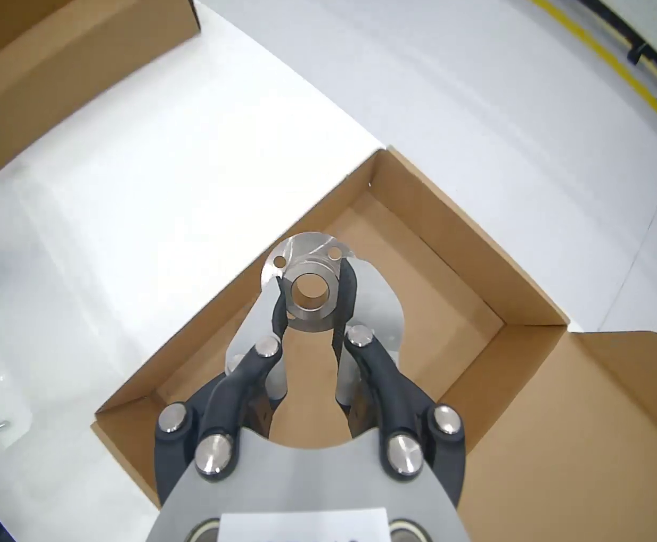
the flange near [301, 249] depth estimate (metres) ... 0.129
pixel [272, 452] depth value (metres) ... 0.059
sensor-to-pixel [573, 437] distance (metres) ... 0.176
pixel [494, 481] depth (from camera) (metres) ... 0.173
pixel [255, 271] range from camera (metres) ... 0.206
foreground pick, pixel [341, 70] vs pixel [165, 210] ... pixel [165, 210]
range to pixel [146, 5] (metres) ... 0.229
measured distance the flange near [301, 249] to pixel [494, 481] (metres) ... 0.206
